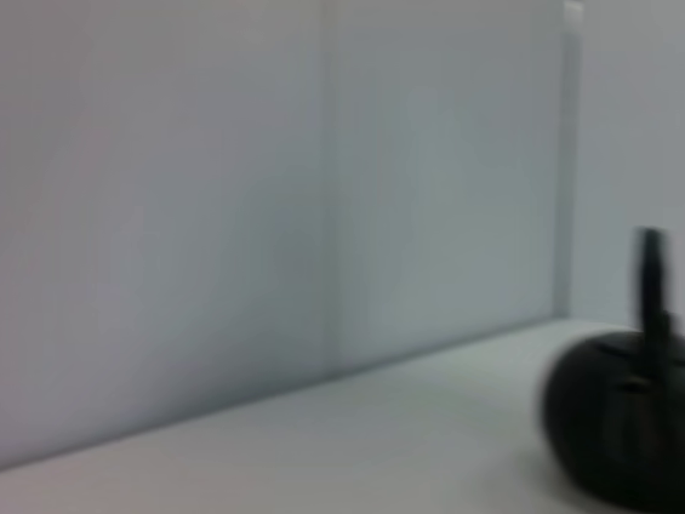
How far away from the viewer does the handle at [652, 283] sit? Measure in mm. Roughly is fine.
410
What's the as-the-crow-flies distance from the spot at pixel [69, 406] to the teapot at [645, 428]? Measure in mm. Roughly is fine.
364
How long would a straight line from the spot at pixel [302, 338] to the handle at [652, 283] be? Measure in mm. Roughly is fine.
321
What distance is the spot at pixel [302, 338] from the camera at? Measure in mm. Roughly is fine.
650
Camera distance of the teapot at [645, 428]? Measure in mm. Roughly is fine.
366
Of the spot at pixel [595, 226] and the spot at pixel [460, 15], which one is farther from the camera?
spot at pixel [595, 226]
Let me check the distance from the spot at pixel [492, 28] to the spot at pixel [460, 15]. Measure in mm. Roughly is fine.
59
